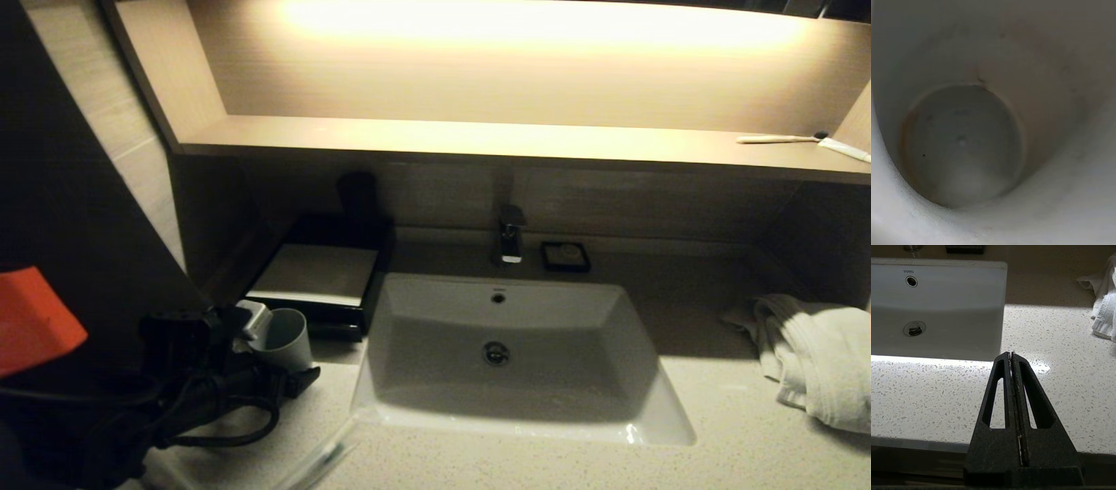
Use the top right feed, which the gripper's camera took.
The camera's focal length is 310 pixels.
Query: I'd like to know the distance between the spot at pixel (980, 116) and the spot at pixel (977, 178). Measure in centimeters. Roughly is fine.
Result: It comes to 3 cm.
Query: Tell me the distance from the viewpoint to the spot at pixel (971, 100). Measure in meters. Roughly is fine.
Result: I'd say 0.14 m.
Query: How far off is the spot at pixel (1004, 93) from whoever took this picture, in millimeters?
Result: The depth is 137 mm.
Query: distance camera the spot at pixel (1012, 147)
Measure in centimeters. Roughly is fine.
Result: Its depth is about 14 cm.
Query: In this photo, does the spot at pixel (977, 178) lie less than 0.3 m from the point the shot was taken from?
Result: Yes
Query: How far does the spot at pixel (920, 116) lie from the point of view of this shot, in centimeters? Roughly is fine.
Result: It's about 14 cm away.
